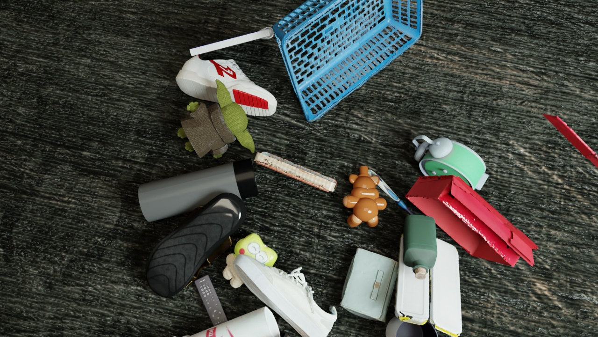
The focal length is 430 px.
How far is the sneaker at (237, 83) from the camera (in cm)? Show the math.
Edges: (178, 72), (276, 104)
True size across the view: about 23.9 cm
Apparent size = sqrt((276 - 178)^2 + (104 - 72)^2) = 103 px
Depth = focal length * true size / apparent size = 430 * 23.9 / 103 = 99.8 cm
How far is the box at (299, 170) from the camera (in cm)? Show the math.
Edges: (255, 155), (335, 187)
True size across the view: about 18.6 cm
Apparent size = sqrt((335 - 255)^2 + (187 - 155)^2) = 86 px
Depth = focal length * true size / apparent size = 430 * 18.6 / 86 = 93.0 cm
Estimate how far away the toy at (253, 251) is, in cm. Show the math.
Edges: (223, 277), (270, 247)
True size across the view: about 11.5 cm
Apparent size = sqrt((270 - 223)^2 + (277 - 247)^2) = 56 px
Depth = focal length * true size / apparent size = 430 * 11.5 / 56 = 88.3 cm
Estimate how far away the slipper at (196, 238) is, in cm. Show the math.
Edges: (150, 288), (240, 198)
True size across the view: about 26.3 cm
Apparent size = sqrt((240 - 150)^2 + (288 - 198)^2) = 127 px
Depth = focal length * true size / apparent size = 430 * 26.3 / 127 = 89.0 cm
